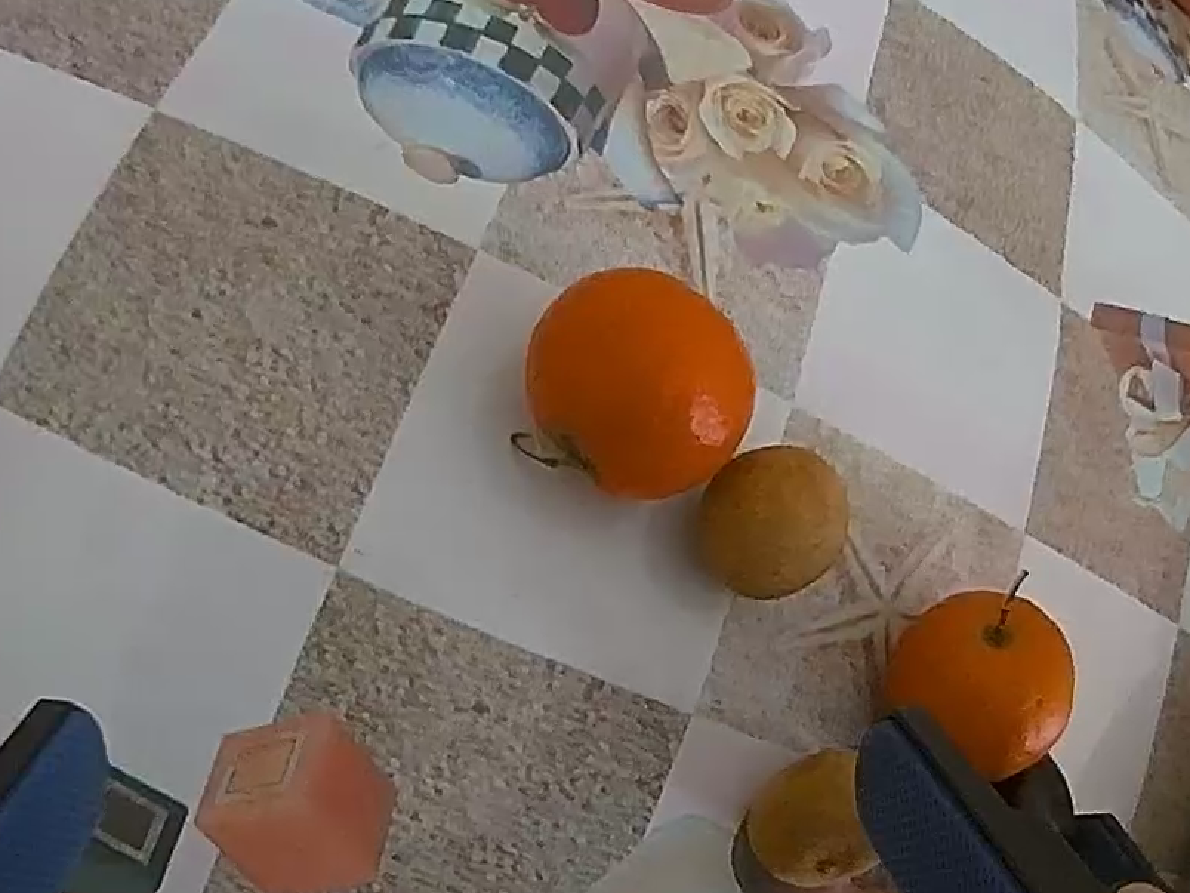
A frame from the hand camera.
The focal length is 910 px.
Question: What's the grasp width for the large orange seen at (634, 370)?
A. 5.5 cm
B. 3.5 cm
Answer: B

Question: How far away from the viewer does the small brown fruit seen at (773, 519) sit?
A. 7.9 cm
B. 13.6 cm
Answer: B

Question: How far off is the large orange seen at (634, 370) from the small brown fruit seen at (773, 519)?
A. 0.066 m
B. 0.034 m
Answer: B

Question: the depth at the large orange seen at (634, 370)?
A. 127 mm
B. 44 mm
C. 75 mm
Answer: A

